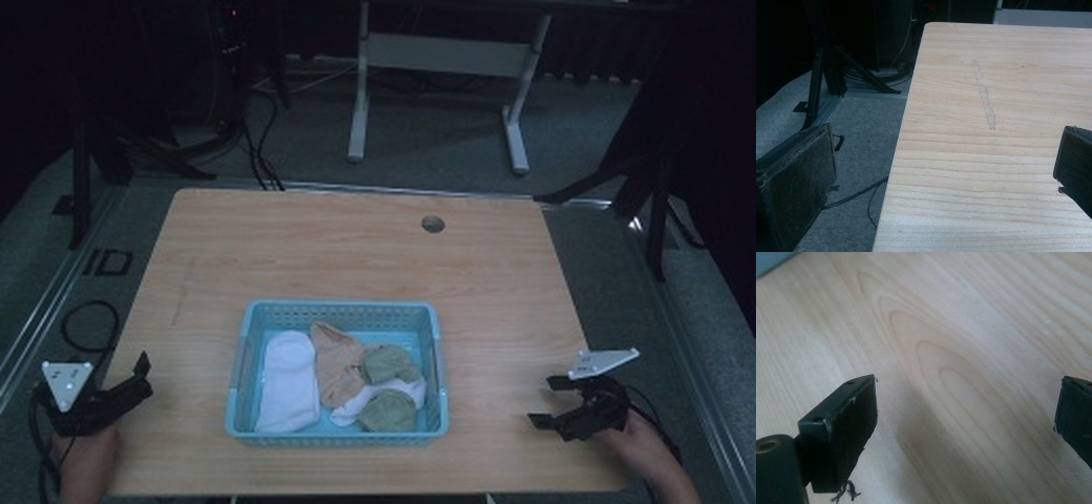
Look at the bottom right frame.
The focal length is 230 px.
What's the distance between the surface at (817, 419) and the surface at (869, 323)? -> The distance of the surface at (817, 419) from the surface at (869, 323) is about 9.3 centimeters.
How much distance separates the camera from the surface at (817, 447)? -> The picture puts the surface at (817, 447) at a depth of 6.6 centimeters.
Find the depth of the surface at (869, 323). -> The surface at (869, 323) lies at roughly 14.7 centimeters from the camera.
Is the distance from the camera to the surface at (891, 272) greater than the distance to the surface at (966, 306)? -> yes
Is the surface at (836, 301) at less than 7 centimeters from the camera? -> no
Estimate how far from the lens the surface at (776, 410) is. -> Along the camera's viewing axis, the surface at (776, 410) is 13.9 centimeters out.
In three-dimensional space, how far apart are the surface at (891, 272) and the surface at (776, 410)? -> The vector from the surface at (891, 272) to the surface at (776, 410) has a length of 11.3 centimeters.
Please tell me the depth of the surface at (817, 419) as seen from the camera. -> The distance from the camera to the surface at (817, 419) is 6.6 centimeters.
